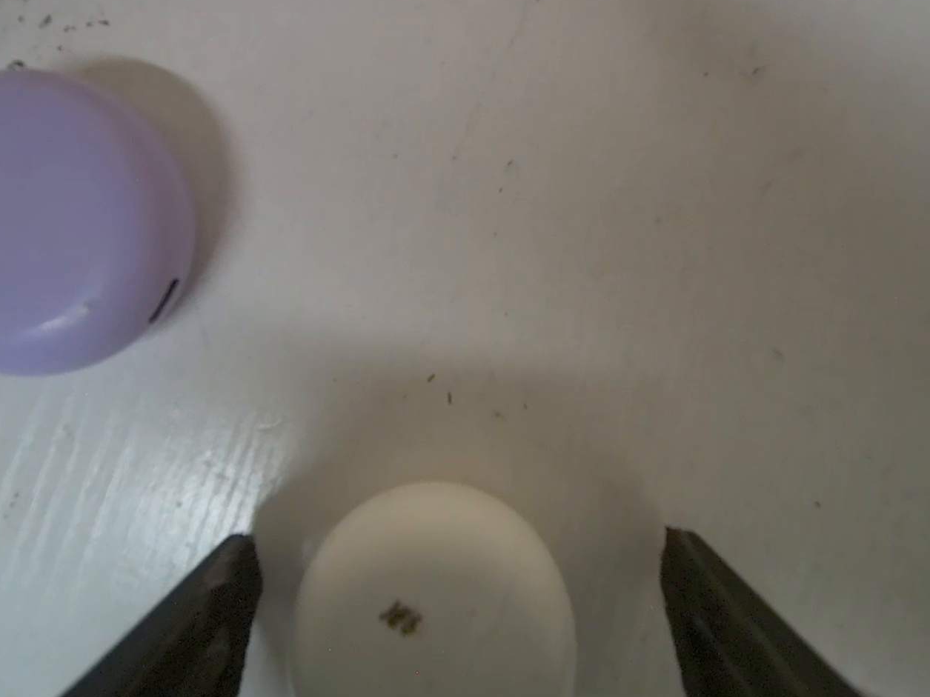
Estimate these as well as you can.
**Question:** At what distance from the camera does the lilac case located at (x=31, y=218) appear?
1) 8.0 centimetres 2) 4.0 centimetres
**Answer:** 1

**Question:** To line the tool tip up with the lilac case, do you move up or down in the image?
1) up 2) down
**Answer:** 1

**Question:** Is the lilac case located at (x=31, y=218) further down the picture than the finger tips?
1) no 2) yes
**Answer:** 1

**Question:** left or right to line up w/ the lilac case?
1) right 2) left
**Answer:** 2

